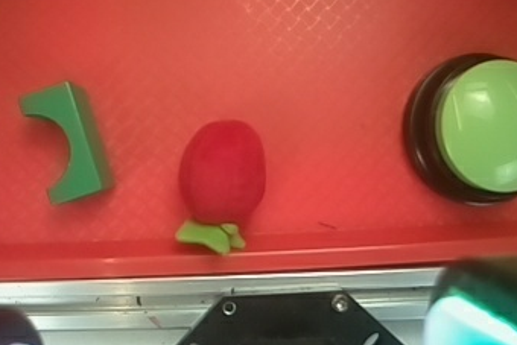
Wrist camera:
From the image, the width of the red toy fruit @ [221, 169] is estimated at 4.3 centimetres.
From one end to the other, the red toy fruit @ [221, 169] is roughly 6.6 centimetres.
